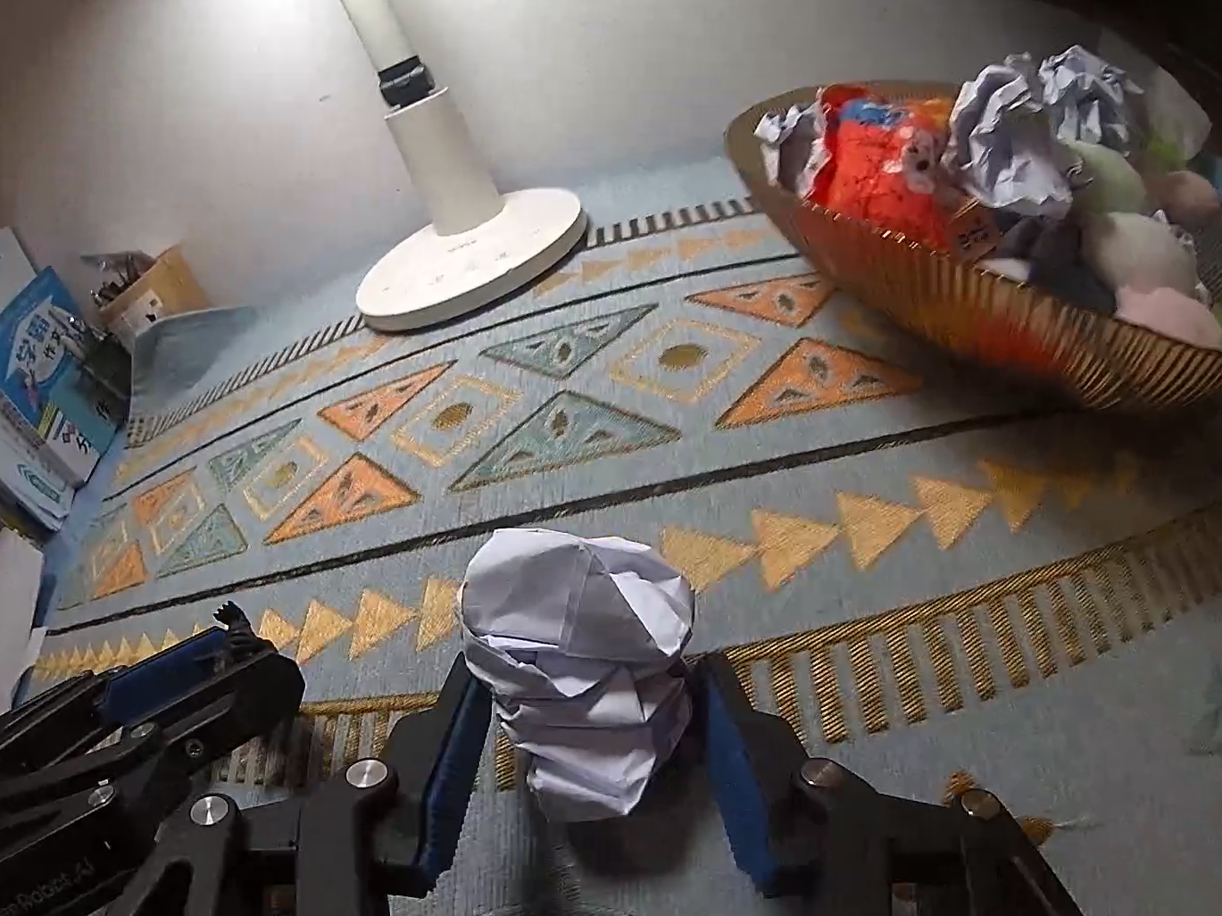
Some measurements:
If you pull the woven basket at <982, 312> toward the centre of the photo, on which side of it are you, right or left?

left

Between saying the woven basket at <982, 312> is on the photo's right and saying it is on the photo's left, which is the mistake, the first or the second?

the second

